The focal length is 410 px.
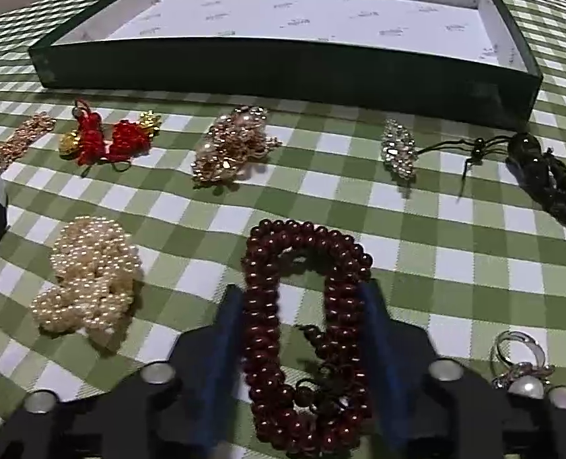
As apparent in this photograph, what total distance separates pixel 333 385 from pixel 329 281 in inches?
1.40

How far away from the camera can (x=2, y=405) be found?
0.353ft

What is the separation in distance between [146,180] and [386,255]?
110 mm

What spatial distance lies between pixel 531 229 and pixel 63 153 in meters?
0.231

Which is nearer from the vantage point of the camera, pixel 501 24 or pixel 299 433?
pixel 299 433

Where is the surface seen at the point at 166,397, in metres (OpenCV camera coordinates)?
(-0.024, 0.034, 0.075)

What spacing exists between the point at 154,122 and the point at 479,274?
0.170 metres

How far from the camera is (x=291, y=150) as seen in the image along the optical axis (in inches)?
7.23

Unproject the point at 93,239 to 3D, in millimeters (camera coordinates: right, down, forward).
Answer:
(-68, 4, 134)

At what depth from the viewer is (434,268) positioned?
0.137m

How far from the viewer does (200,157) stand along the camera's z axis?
17.4cm

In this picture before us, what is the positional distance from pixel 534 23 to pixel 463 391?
1.245ft

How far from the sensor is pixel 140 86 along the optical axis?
233 millimetres

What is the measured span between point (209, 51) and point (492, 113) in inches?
6.00

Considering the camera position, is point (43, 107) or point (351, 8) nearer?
point (43, 107)

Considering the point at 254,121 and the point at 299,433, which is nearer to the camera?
the point at 299,433

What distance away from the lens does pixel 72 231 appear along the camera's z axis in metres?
0.144

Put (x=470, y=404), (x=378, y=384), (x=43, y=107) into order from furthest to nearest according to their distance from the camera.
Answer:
(x=43, y=107) > (x=378, y=384) > (x=470, y=404)

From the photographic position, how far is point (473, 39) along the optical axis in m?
0.256

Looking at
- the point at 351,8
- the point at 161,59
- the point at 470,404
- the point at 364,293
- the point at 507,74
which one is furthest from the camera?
the point at 351,8

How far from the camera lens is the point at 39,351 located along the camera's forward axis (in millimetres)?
123

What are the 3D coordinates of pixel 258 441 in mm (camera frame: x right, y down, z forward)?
(-7, 59, 102)

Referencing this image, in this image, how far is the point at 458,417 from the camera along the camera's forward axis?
0.210ft
